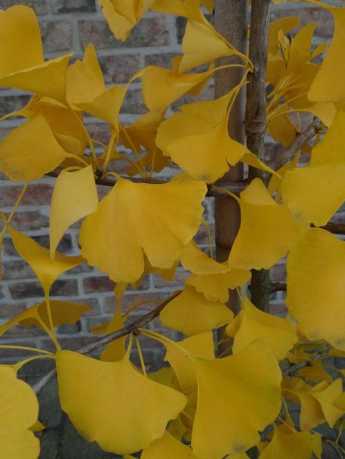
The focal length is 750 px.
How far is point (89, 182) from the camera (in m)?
0.419
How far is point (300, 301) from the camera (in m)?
0.419
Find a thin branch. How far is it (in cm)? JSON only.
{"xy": [156, 181], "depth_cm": 52.0}
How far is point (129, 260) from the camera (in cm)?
42.9
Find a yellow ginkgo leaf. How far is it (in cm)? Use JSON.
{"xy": [114, 401], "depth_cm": 45.4}
